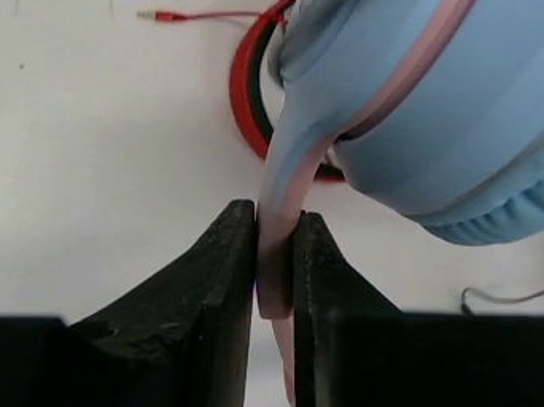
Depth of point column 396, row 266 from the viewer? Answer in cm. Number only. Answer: 57.8
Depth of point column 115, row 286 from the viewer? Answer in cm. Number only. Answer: 45.1
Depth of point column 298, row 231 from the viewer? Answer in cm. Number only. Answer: 12.9
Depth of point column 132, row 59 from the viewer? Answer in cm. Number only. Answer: 45.9
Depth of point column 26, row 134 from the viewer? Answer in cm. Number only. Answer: 42.3
